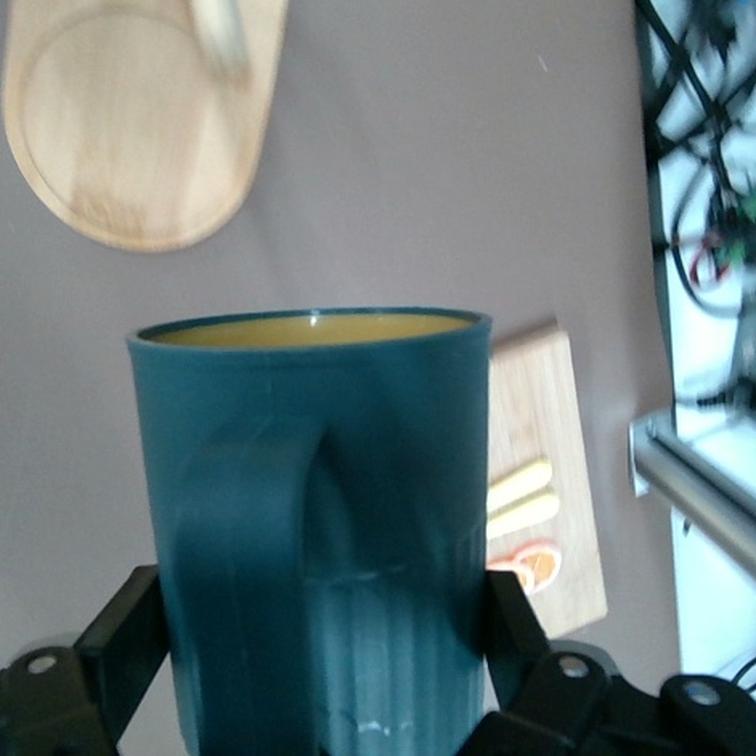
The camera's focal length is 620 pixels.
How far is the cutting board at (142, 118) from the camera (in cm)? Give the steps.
Actual size ≈ 14.2 cm
Endpoints: (4, 118), (267, 118)
Apparent size = 267 - 4 = 263 px
Depth = focal length × actual size / apparent size = 620 × 14.2 / 263 = 33.5 cm
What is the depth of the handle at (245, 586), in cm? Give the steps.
Actual size ≈ 2.2 cm
Endpoints: (174, 585), (303, 588)
Apparent size = √((303 - 174)² + (588 - 585)²) = 129 px
Depth = focal length × actual size / apparent size = 620 × 2.2 / 129 = 10.6 cm
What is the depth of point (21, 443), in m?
0.421
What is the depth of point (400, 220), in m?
0.418
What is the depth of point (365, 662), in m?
0.116
